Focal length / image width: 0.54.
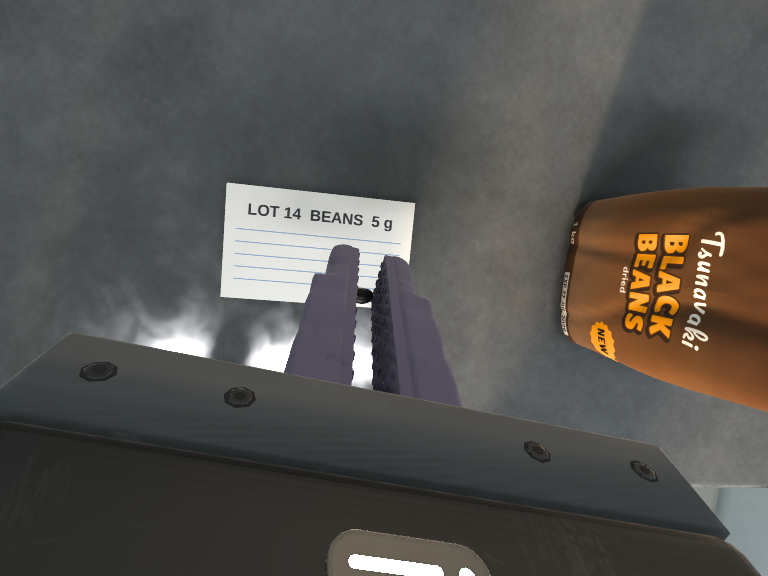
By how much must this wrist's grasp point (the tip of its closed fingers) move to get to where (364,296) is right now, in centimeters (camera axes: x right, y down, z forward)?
(0.0, 0.9, -0.2)

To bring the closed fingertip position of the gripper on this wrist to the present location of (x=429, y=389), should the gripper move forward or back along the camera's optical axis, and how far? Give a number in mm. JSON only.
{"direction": "back", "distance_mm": 87}

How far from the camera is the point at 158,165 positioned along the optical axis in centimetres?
27.5

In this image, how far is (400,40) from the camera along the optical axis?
28.6cm

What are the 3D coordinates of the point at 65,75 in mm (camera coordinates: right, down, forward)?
(-197, -131, 262)

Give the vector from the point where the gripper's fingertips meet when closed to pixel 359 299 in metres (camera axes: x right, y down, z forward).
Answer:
(-0.003, 0.010, -0.001)

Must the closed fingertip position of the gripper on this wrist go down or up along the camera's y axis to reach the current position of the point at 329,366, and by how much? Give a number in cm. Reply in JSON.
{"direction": "down", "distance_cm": 2.3}

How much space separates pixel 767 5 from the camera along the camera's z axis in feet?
1.044

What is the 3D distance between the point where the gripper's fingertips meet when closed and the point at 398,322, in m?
0.061

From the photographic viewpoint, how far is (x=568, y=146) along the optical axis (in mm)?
310

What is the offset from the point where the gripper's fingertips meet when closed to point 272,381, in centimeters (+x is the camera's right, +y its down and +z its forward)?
(-1.1, 2.1, -11.4)

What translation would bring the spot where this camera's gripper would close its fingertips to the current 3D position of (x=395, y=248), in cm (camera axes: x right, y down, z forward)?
(1.6, -2.3, 11.3)

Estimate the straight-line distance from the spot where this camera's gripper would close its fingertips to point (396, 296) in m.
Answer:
0.044

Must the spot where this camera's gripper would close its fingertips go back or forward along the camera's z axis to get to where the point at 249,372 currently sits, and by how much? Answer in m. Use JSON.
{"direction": "back", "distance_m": 0.114}

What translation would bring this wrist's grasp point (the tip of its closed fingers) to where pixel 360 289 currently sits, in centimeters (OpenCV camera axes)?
(-0.2, 0.6, -0.1)

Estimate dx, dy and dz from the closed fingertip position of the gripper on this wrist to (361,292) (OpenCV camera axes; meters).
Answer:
(-0.002, 0.007, -0.002)

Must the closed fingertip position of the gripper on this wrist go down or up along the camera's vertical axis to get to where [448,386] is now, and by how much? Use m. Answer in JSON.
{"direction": "down", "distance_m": 0.029}
